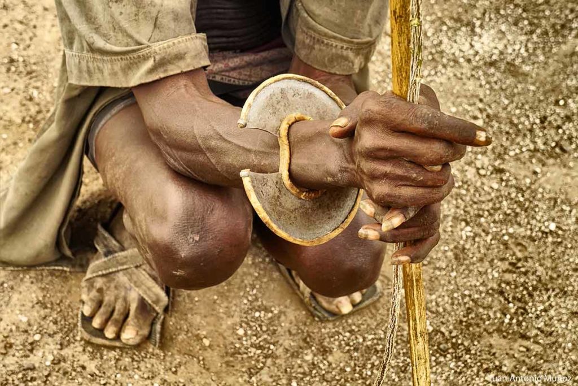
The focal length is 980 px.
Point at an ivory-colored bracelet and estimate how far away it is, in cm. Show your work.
Pixel: (287, 158)
Opposite edges: (285, 117), (298, 197)
Size in the image = √((298 − 285)² + (197 − 117)²) = 81 px
Real size ≈ 8.5 cm
Depth = focal length × real size ÷ size in the image = 980 × 8.5 ÷ 81 = 102.8 cm
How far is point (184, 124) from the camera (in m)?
1.120
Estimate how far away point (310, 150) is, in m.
1.007
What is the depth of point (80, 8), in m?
1.147
